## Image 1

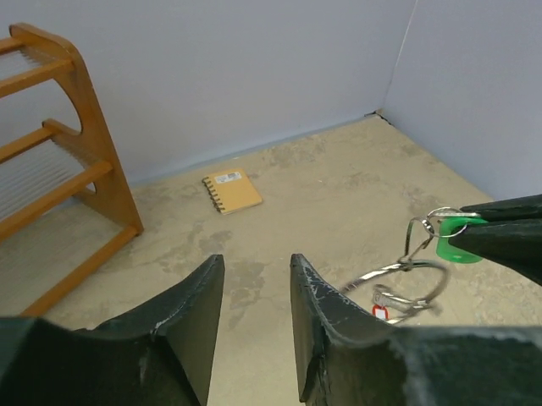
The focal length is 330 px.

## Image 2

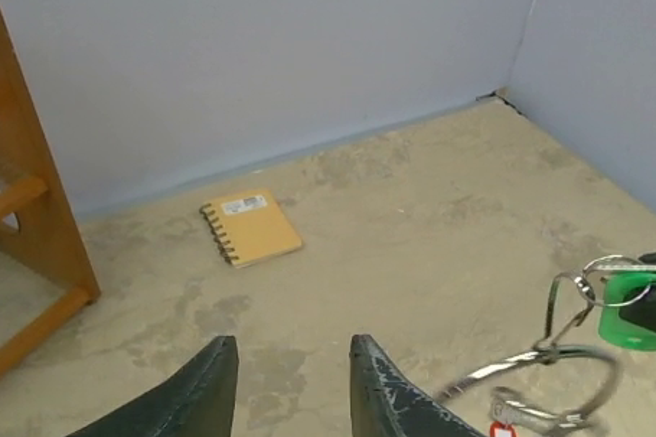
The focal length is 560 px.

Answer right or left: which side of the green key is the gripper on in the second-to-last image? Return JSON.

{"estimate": "left"}

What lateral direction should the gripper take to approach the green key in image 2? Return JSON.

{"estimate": "right"}

